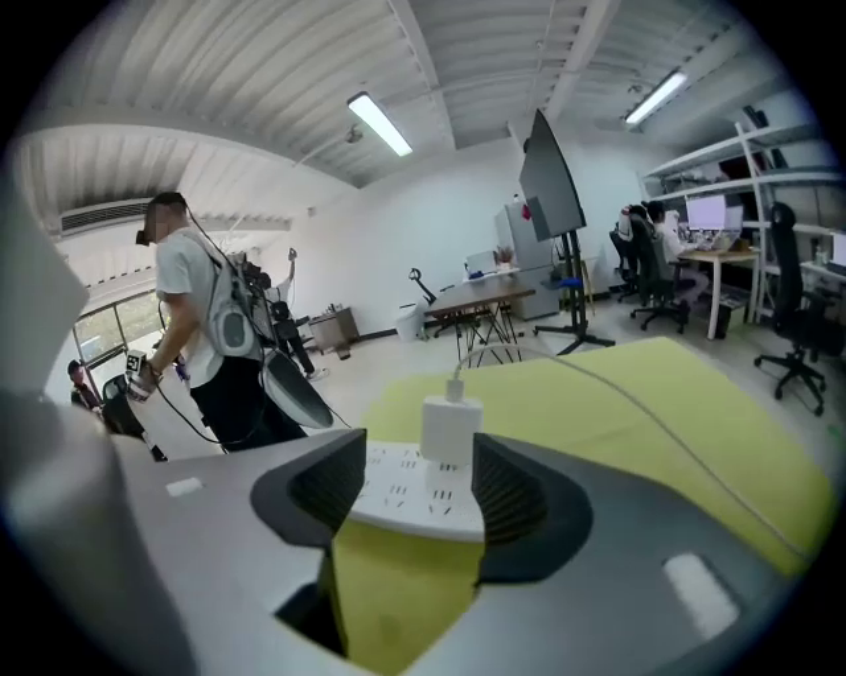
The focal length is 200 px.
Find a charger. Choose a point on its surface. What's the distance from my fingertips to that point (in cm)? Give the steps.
Where the fingertips would meet: pixel (410, 429), depth: about 10.7 cm
Charger: pixel (451, 427), depth: about 16.4 cm
Ahead = object depth - fingertip depth = 16.4 - 10.7 = 5.7 cm
Right of the fingertips: about 3.2 cm
Down from the fingertips: about 2.7 cm
Total distance = sqrt(ahead^2 + right^2 + down^2) = sqrt(5.7^2 + 3.2^2 + 2.7^2) = 7.1 cm
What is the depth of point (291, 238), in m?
3.479
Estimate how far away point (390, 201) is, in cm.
282.4
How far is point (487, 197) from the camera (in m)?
2.467
